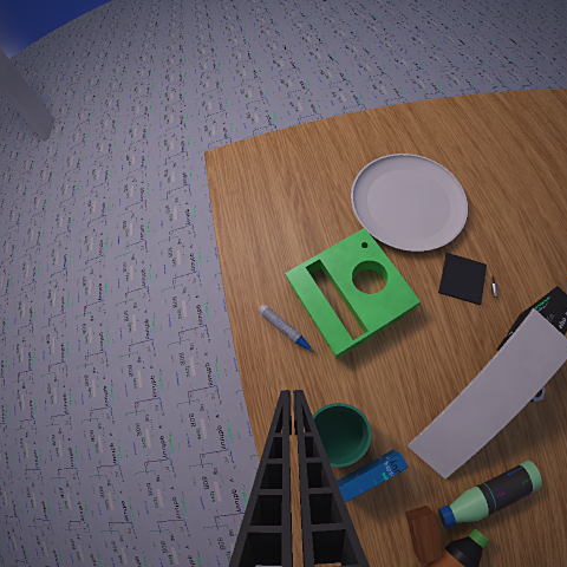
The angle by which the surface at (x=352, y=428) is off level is 1 deg.
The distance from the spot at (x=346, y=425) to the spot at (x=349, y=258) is 9.2 inches.
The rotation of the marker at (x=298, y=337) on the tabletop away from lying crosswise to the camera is 42 deg.
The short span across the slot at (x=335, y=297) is 1.0 inches.
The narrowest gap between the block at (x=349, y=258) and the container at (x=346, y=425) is 2.6 inches.
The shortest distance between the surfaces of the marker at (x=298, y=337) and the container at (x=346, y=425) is 3.2 inches.
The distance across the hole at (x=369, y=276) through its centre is 2.0 inches.
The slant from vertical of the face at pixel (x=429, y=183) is 89 deg.
